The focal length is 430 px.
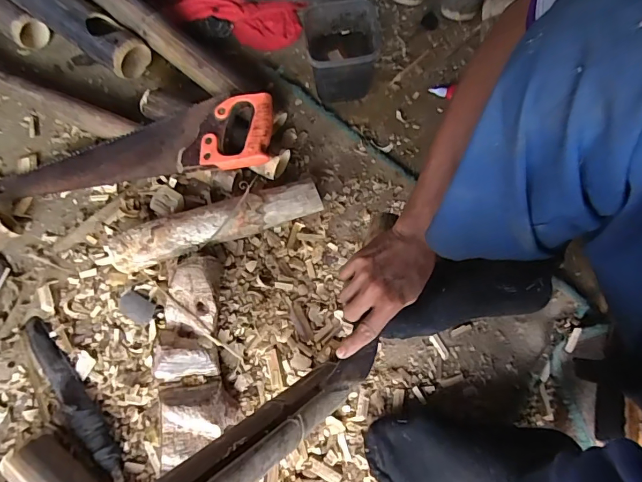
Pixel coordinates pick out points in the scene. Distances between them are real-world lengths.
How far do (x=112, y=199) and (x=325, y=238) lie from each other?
35.7cm

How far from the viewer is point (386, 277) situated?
49.1 centimetres

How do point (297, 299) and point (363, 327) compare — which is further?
point (297, 299)

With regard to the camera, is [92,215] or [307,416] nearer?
[307,416]

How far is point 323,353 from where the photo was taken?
0.605 m

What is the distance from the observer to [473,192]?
35.7 centimetres

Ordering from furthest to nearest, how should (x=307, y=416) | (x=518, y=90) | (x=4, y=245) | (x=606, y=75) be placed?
(x=4, y=245), (x=307, y=416), (x=518, y=90), (x=606, y=75)

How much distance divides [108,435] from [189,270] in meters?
0.239

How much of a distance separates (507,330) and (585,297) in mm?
123

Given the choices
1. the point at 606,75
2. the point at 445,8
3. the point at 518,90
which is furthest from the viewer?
the point at 445,8

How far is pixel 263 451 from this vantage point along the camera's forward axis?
16.67 inches

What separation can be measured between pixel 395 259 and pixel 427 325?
0.423ft

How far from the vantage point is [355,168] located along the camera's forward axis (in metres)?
0.700

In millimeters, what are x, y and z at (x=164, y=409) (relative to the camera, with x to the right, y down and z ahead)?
(-195, 210, 536)

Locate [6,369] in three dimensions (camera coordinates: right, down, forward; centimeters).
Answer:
(-44.8, 18.3, 60.8)

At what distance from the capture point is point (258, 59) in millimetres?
762

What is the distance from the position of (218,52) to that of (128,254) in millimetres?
403

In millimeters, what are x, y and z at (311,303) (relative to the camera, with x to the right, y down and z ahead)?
(-14, 92, 631)

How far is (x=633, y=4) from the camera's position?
19.0 centimetres

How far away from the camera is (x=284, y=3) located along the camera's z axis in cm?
77.9

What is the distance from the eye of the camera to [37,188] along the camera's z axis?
2.267 feet

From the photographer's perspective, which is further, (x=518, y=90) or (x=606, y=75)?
(x=518, y=90)

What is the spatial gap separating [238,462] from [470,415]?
322 millimetres
